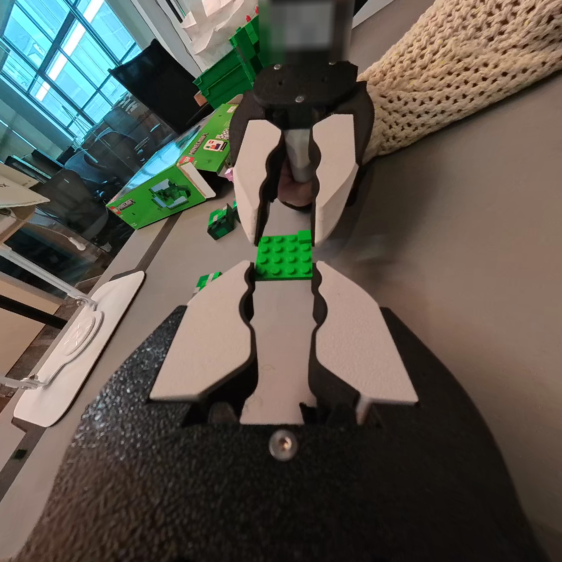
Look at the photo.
Point (403, 306) is it farther from camera than point (76, 61)?
Answer:
no
Point (146, 410) is it farther from camera than point (122, 46)?
Answer:
no
Point (139, 96) is it farther from camera than point (37, 93)?
Answer:
no
